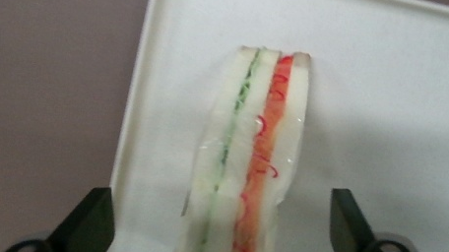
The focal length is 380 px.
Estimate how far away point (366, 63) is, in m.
0.246
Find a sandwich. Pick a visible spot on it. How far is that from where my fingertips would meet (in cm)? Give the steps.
Where the fingertips would meet: at (225, 195), depth ≈ 16.3 cm
Sandwich: at (246, 172), depth ≈ 18.4 cm
Forward = object depth − fingertip depth = 18.4 − 16.3 = 2.1 cm
Right of the fingertips ≈ 0.9 cm
Down from the fingertips ≈ -0.4 cm
Distance = √(forward² + right² + down²) = √(2.1² + 0.9² + (-0.4)²) = 2.3 cm
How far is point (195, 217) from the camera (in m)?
0.174
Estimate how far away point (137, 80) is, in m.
0.252
